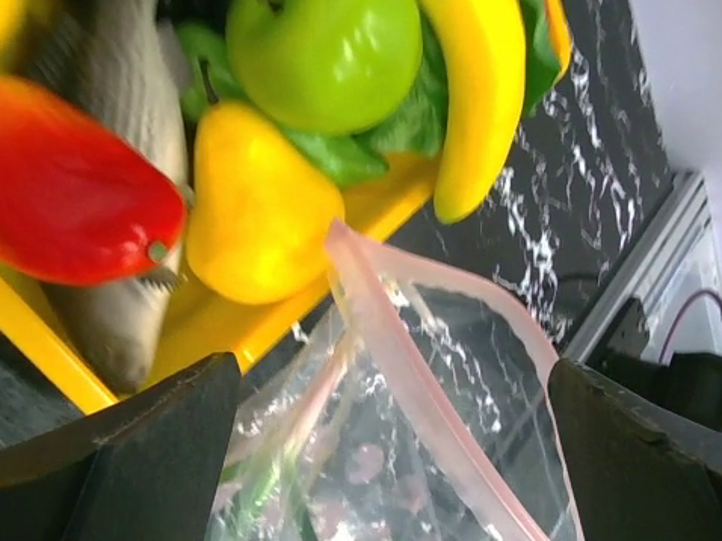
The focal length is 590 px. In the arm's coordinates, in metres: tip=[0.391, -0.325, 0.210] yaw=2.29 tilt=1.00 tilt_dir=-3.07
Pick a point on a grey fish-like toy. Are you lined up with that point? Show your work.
Grey fish-like toy: at (107, 64)
Where the gripper would land if lowered vertically: (164, 300)
Offset right in the picture ≈ -0.017 m
Offset up in the picture ≈ 0.096 m
Picture right, in the arm's axes = (cos(yaw), sin(yaw)) = (cos(2.29), sin(2.29)) = (-0.659, 0.752)
Picture up, in the arm's axes = (-sin(yaw), cos(yaw)) = (-0.752, -0.659)
Move = offset right · picture right + offset up · picture up = -0.017 · (-0.659, 0.752) + 0.096 · (-0.752, -0.659) = (-0.061, -0.076) m
New position = tip + move = (0.391, -0.325) + (-0.061, -0.076) = (0.330, -0.401) m
Distance to move = √((-0.061)² + (-0.076)²) = 0.097 m
Lined up (within 0.02 m)? 0.097 ≥ 0.02, so no
